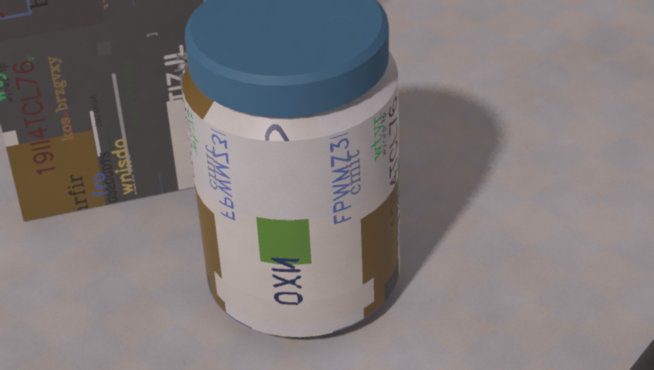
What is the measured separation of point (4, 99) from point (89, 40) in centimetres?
3.7

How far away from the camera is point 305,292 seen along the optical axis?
43.7 centimetres

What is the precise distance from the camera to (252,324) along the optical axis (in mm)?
452

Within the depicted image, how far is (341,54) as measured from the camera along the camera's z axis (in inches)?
15.62

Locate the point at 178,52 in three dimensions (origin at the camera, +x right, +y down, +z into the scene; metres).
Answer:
(-0.053, -0.047, 0.483)

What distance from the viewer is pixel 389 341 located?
455 mm

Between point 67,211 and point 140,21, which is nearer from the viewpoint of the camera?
point 140,21

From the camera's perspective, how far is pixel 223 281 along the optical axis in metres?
0.450

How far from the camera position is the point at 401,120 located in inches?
21.70

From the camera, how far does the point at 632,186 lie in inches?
20.19

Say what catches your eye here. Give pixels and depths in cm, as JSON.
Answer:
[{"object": "jar", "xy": [294, 159], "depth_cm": 40.3}]

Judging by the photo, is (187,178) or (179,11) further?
(187,178)

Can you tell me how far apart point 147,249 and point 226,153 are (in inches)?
3.91

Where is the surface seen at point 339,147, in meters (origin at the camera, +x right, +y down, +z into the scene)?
(0.004, -0.011, 0.404)

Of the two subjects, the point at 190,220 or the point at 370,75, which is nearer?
the point at 370,75

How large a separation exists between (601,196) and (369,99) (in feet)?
0.455

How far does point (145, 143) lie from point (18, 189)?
0.162 feet

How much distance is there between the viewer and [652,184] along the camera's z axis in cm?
51.3
